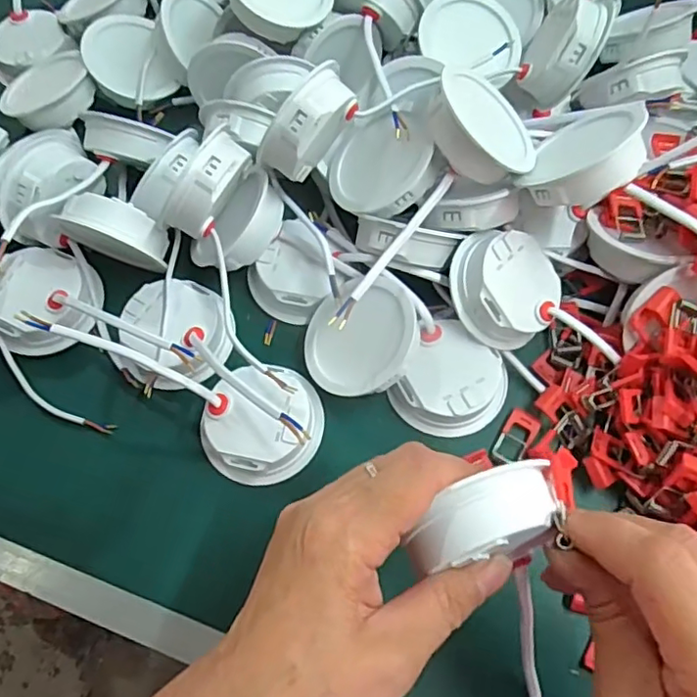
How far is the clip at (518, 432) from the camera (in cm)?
34.3
